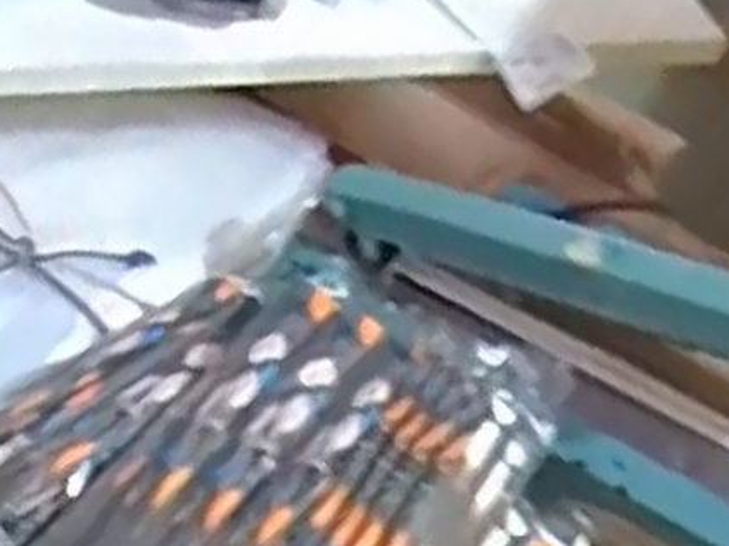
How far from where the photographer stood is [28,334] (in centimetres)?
66.0

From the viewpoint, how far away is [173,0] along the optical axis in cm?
72.2

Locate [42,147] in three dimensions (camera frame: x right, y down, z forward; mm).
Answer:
(-181, -70, 758)

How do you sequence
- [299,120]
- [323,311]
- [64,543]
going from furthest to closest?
1. [299,120]
2. [323,311]
3. [64,543]

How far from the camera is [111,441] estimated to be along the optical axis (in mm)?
596

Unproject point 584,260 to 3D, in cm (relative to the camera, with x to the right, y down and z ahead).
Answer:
(9.4, -0.6, 60.6)

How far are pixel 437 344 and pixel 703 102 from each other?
1.424m

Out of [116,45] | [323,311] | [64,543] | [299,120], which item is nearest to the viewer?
[64,543]

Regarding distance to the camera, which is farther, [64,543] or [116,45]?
[116,45]

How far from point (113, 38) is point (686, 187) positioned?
1.423m

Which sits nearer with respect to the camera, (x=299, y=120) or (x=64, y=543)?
(x=64, y=543)

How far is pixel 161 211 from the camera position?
2.406 feet

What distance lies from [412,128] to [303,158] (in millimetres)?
84

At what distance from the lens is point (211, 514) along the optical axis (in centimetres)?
55.3

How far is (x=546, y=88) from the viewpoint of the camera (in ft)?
2.482

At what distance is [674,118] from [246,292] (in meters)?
1.413

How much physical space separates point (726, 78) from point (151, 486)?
5.018ft

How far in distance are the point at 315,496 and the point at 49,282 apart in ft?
0.649

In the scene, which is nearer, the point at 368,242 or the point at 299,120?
the point at 368,242

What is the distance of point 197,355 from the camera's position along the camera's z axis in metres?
0.635

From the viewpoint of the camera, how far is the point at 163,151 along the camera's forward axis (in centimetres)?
76.1

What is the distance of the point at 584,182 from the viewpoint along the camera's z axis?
2.589ft

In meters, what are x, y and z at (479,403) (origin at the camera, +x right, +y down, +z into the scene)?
(0.049, 0.057, 0.612)
